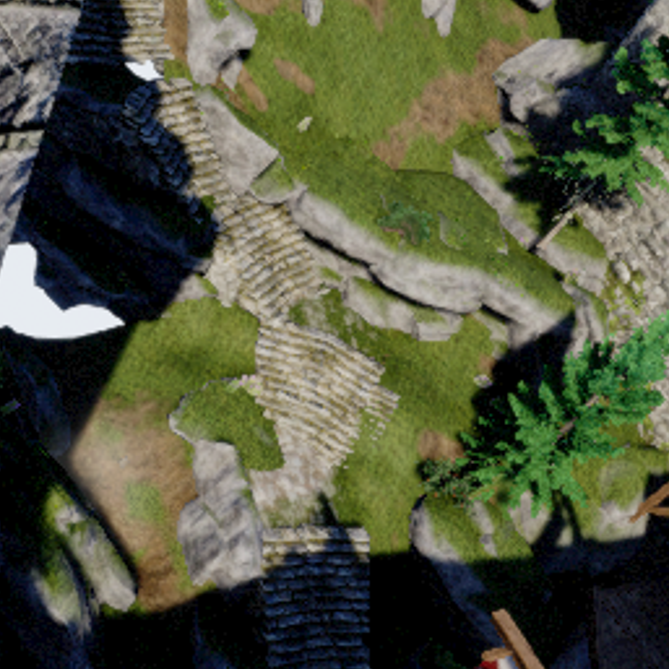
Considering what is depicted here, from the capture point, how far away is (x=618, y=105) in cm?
3574

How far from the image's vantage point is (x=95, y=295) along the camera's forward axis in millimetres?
24786

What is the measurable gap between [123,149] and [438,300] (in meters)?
11.5

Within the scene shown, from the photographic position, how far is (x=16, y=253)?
24.4 metres

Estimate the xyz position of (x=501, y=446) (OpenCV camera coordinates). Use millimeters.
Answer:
(4795, 3590, 26407)

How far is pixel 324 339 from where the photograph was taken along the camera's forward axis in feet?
90.6

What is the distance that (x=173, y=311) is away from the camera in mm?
26549

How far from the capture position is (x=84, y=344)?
82.2 ft

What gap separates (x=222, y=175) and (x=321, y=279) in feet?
16.1

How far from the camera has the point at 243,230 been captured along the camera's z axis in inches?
1087

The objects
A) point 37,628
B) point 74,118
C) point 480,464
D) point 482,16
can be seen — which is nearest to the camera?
point 37,628

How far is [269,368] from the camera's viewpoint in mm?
26635

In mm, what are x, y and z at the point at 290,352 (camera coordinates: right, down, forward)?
(-1625, 723, 27037)

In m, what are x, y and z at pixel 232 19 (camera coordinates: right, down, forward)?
(-3.57, -9.83, 28.26)

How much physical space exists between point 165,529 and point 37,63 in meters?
22.2

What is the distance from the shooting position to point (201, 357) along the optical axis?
85.2ft

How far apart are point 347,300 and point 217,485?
969 cm

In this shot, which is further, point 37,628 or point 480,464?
point 480,464

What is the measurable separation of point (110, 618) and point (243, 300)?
11089 mm

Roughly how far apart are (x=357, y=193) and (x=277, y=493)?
37.5 ft

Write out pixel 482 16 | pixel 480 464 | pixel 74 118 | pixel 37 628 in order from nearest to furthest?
pixel 37 628, pixel 74 118, pixel 480 464, pixel 482 16
